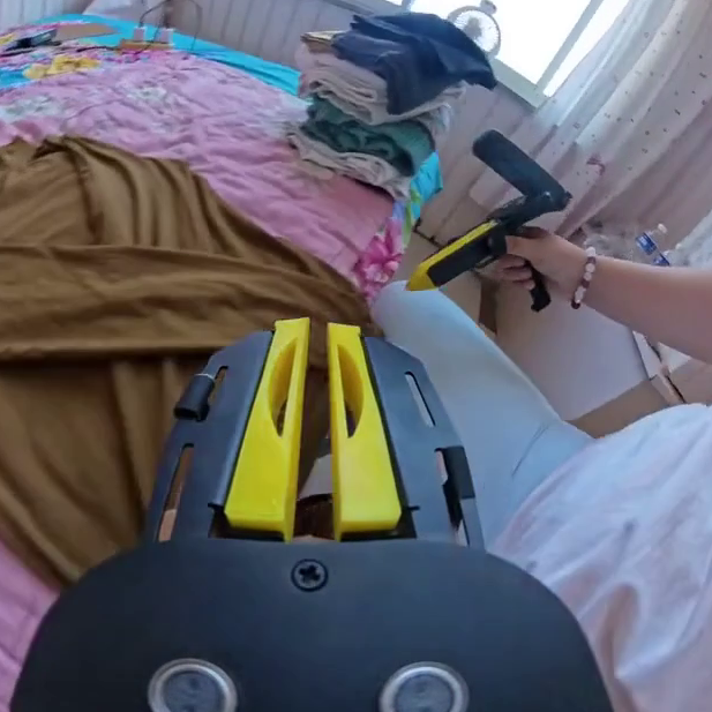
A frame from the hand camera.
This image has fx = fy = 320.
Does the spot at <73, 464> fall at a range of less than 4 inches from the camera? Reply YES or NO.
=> NO
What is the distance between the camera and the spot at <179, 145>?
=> 16.8 inches
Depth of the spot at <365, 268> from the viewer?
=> 19.7 inches
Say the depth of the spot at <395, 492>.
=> 2.8 inches
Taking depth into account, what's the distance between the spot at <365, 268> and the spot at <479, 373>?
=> 9.4 inches
